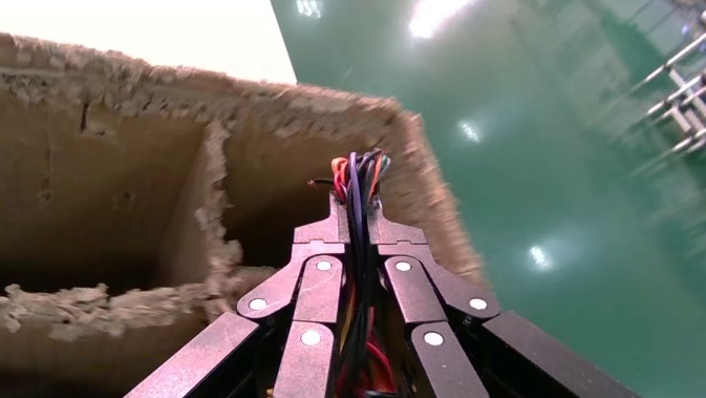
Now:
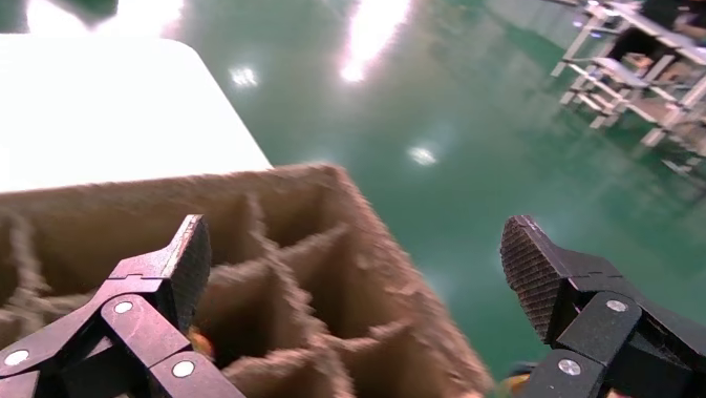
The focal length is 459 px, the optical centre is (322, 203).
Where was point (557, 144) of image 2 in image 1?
[627, 157]
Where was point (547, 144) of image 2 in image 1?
[616, 155]
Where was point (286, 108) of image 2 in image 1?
[341, 45]
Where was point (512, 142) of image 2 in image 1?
[579, 143]
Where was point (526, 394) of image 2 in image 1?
on the gripper
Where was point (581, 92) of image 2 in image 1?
[674, 106]
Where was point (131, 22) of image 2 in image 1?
out of view
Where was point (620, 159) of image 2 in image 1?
[691, 190]
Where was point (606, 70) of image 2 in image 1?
out of view
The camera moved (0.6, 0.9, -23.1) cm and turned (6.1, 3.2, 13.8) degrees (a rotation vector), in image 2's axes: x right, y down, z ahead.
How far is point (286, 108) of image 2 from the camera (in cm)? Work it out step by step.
Match in image 1: (341, 45)
Lens distortion: small
Without the rotation = (341, 45) rotated by (-6.1, -3.2, -13.8) degrees = (284, 100)
Parallax in y = 100 − 108 = -8 px, too small to triangulate
Depth ≈ 240.2 cm
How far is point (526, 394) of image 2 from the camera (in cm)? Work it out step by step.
Match in image 1: it moves with the camera, so can't triangulate
Depth ≈ 7.4 cm
